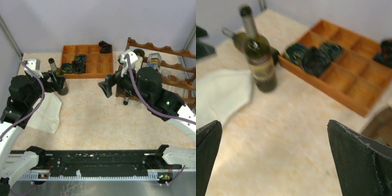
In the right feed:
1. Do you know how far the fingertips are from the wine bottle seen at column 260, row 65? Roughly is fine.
~14 inches.
